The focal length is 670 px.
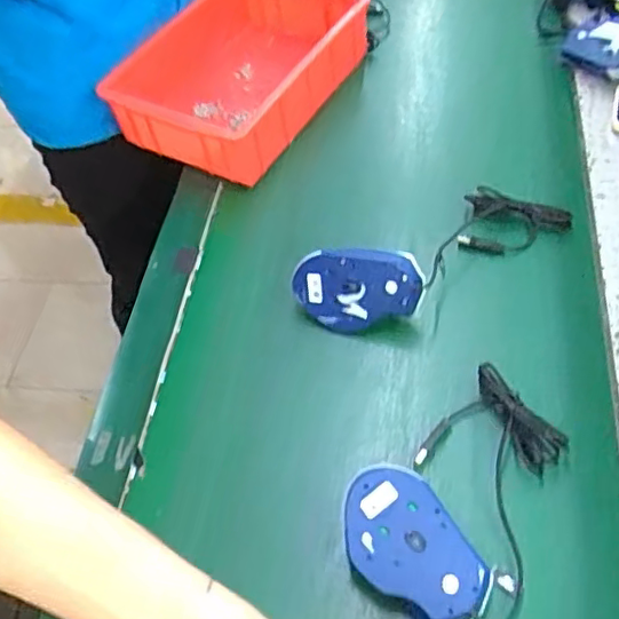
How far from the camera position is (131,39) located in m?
0.74

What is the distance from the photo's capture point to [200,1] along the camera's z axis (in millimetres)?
878

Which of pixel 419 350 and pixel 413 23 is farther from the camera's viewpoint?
pixel 413 23

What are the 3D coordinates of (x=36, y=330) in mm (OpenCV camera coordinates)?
(-676, 50, 1682)

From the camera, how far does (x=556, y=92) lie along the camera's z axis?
2.591 ft

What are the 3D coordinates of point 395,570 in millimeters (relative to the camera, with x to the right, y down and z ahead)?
(60, 180, 464)

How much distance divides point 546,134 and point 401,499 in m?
0.50

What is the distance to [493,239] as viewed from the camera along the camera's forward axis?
0.66 metres

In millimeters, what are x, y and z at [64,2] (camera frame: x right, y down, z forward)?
(-246, -309, 673)

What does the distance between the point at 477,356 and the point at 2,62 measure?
1.943 feet

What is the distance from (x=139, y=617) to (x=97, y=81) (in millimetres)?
587

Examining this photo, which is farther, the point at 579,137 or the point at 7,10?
the point at 579,137

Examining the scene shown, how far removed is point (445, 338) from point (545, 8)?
1.860 feet

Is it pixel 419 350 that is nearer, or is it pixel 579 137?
pixel 419 350

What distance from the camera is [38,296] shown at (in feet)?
5.58

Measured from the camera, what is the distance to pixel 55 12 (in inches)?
26.57

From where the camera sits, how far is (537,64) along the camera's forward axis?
82.2cm

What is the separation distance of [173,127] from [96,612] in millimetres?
505

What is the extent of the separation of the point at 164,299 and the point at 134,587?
1.329 ft

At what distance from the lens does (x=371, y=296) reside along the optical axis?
59.8 centimetres

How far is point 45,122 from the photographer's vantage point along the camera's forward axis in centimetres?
78.6

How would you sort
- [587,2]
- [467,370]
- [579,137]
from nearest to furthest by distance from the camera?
[467,370] → [579,137] → [587,2]

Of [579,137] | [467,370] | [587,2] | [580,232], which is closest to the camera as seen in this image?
[467,370]
